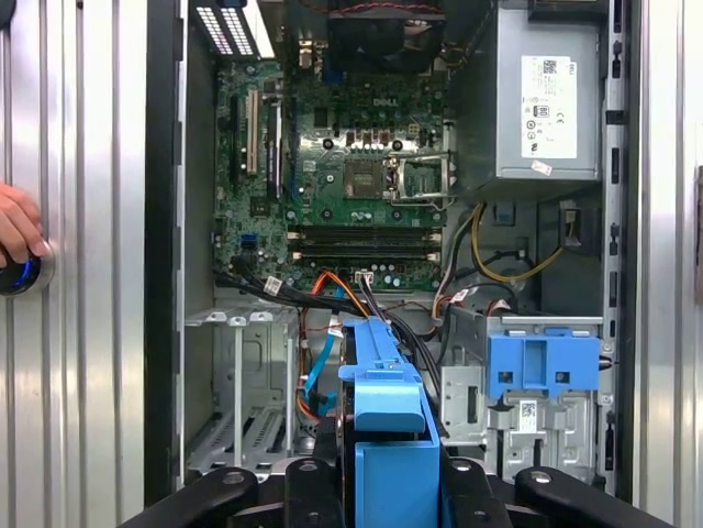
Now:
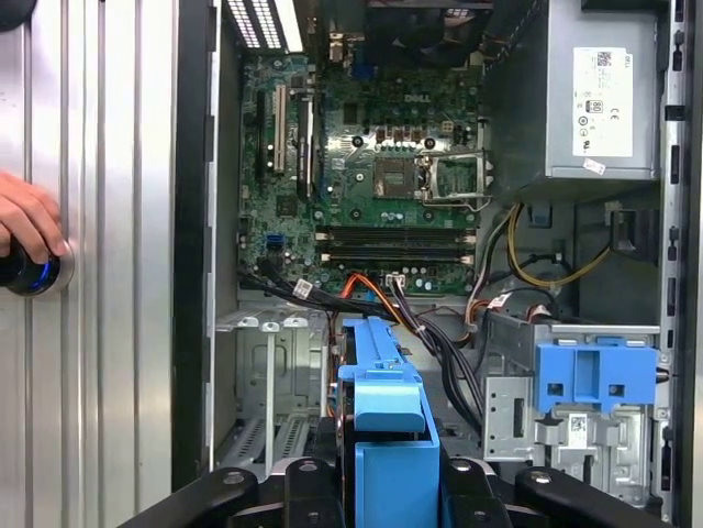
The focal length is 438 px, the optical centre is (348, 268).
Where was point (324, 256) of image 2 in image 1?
[296, 255]
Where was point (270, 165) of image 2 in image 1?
[244, 167]
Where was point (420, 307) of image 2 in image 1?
[388, 303]
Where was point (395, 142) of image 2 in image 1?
[364, 144]
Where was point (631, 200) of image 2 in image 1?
[582, 199]
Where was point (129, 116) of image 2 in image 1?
[107, 120]
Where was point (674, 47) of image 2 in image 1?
[613, 56]
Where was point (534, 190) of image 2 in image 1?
[492, 190]
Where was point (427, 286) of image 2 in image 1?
[396, 282]
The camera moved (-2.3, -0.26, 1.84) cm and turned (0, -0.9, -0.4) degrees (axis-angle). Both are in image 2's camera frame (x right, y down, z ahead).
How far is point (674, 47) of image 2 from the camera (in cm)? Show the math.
In image 1: (613, 56)
Lens distortion: small
Without the rotation = (613, 56) rotated by (0, 0.9, 0.4) degrees = (624, 56)
Parallax in x = 624 - 674 = -50 px
Pixels from centre = 624 - 348 = 276 px
Depth = (focal length * move right - pixels from centre * move ahead) / parallax = (438 * (-2.3) - 276 * 1.84) / (-50) = (-1007.4 - 507.84) / (-50) = -1515.24 / (-50) = 30.3 cm
